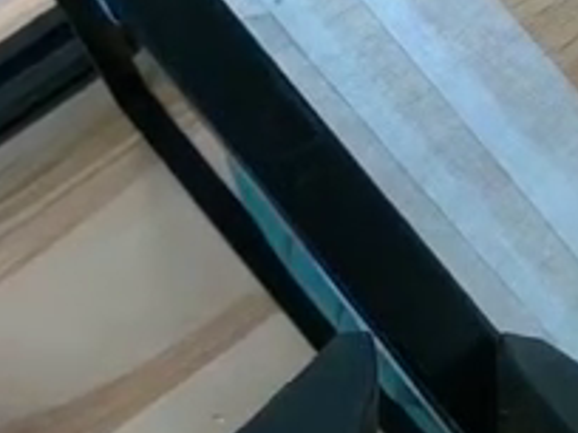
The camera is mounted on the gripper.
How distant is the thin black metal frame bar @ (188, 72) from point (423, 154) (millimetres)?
Estimated: 46 millimetres.
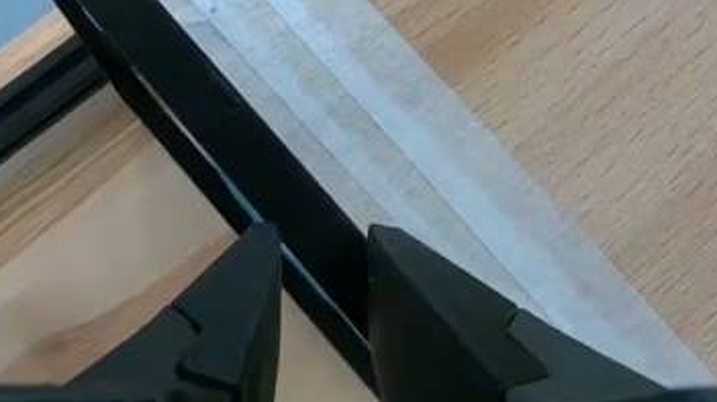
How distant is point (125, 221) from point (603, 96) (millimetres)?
Estimated: 213 millimetres.
